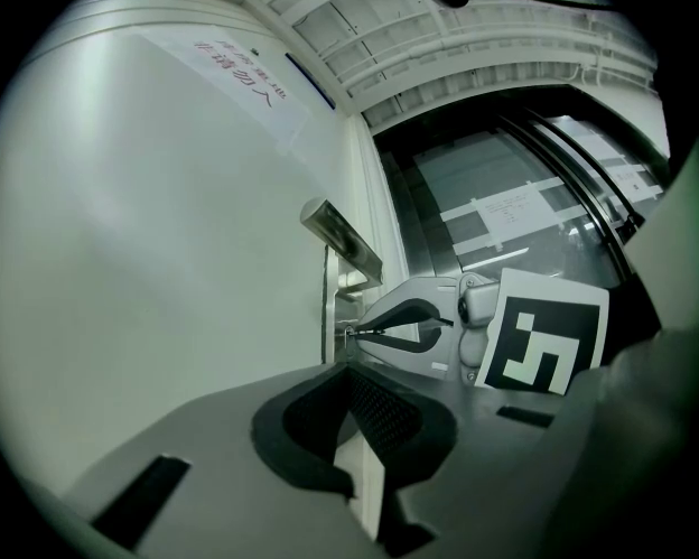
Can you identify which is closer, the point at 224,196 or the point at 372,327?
the point at 224,196

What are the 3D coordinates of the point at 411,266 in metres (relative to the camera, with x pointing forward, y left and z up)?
(0.551, -0.210, 0.045)

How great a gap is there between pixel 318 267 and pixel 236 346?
0.125 meters

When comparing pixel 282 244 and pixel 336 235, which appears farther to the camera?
pixel 282 244

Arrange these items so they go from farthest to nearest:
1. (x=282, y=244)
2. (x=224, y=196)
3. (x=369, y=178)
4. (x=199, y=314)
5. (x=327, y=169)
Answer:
(x=369, y=178)
(x=327, y=169)
(x=282, y=244)
(x=224, y=196)
(x=199, y=314)

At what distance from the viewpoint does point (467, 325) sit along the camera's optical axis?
10.1 centimetres

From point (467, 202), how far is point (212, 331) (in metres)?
0.904

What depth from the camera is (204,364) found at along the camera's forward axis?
78 millimetres

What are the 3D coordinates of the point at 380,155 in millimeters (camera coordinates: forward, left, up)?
(889, -191, 760)

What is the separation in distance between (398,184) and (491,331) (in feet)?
2.677

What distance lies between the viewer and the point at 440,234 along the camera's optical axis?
0.646 metres

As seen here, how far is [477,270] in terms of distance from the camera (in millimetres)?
529

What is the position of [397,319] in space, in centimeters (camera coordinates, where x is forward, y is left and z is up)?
(16.1, -4.7, -4.0)

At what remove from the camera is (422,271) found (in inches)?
20.65

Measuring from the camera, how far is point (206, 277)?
93 millimetres

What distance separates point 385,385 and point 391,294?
10.2 cm

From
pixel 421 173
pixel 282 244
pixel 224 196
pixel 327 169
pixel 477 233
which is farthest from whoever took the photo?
pixel 421 173

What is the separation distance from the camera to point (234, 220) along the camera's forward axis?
119 millimetres

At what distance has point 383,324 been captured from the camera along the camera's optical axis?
0.538 feet

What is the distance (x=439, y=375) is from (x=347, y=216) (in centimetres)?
28.3

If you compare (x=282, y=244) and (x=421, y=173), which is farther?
(x=421, y=173)

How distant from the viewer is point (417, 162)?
0.881 metres

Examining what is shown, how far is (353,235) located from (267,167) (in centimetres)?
13.5
